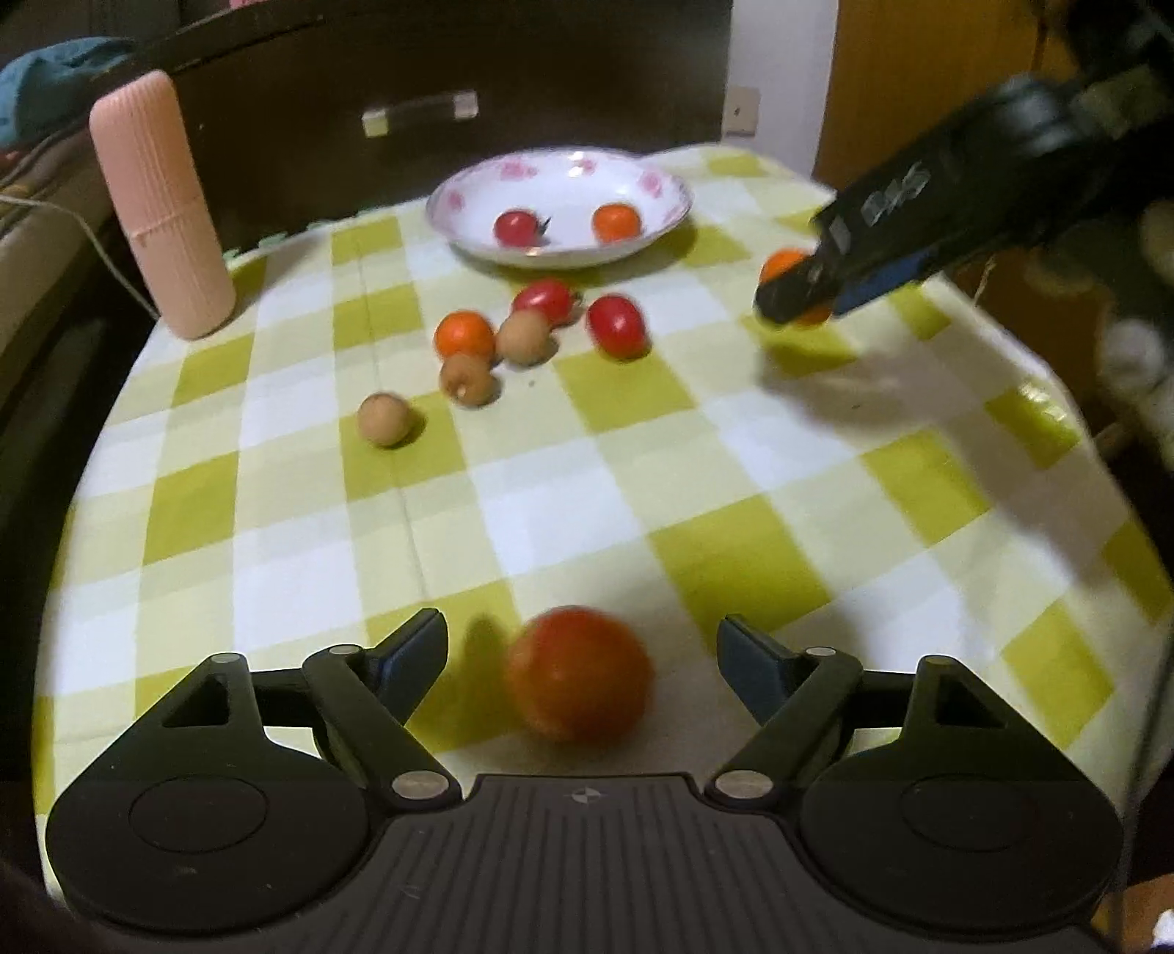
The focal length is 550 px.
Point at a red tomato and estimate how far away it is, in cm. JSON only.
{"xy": [617, 329], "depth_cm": 26.6}
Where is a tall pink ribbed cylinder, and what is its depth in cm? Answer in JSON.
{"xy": [181, 282], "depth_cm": 26.4}
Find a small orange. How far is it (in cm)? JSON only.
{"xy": [462, 332], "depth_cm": 25.9}
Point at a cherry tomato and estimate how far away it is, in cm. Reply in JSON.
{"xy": [519, 230], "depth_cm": 32.3}
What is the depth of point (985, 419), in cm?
25.5
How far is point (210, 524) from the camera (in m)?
0.212
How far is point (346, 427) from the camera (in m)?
0.250
